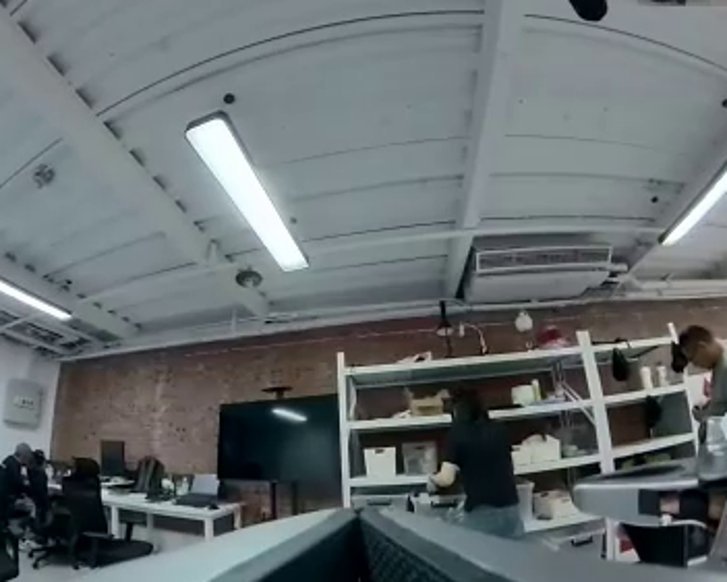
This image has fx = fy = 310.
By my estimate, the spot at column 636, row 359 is 7 ft from the camera.
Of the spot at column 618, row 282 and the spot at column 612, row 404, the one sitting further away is the spot at column 618, row 282.
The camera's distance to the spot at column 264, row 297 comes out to 11 ft.
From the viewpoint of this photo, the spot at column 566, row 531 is 5 ft away.
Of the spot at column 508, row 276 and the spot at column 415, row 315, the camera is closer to the spot at column 508, row 276.
